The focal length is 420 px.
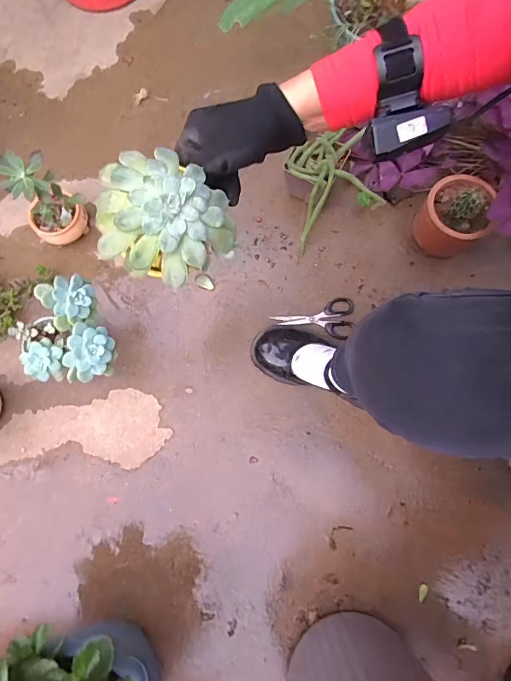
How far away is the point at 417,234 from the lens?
0.798m

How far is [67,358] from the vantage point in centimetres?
63.2

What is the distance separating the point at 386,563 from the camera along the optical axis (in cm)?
72.2

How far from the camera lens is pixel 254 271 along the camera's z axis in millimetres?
805

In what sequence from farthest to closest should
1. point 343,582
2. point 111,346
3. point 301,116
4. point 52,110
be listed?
point 52,110 → point 343,582 → point 111,346 → point 301,116

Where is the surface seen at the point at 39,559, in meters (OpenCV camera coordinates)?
(-0.368, 0.369, 0.729)

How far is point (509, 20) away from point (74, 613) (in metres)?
0.924

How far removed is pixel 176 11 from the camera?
910 mm

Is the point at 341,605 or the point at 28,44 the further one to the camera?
the point at 28,44

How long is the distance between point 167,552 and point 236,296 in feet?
1.507

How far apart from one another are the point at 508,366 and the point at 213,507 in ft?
1.912

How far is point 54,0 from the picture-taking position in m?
0.909

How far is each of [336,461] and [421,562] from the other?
20.5 centimetres

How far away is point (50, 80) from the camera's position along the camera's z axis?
874 mm

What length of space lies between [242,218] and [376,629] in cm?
73.3

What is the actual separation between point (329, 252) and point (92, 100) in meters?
0.606

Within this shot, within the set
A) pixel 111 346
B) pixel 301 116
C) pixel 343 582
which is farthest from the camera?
pixel 343 582

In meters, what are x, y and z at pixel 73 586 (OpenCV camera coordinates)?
(-0.300, 0.402, 0.712)

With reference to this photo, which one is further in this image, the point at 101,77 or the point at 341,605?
the point at 101,77

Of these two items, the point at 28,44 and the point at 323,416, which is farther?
the point at 28,44

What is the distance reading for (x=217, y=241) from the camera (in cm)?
37.5

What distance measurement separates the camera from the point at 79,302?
0.632m

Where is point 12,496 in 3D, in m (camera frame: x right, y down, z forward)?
(-0.428, 0.272, 0.748)
